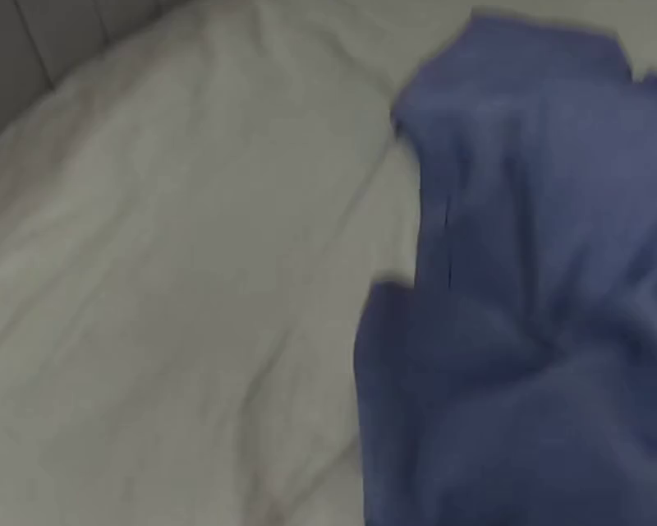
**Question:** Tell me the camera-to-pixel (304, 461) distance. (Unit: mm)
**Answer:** 181 mm

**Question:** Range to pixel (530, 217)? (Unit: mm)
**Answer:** 266 mm

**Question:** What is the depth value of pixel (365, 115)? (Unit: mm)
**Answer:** 366 mm

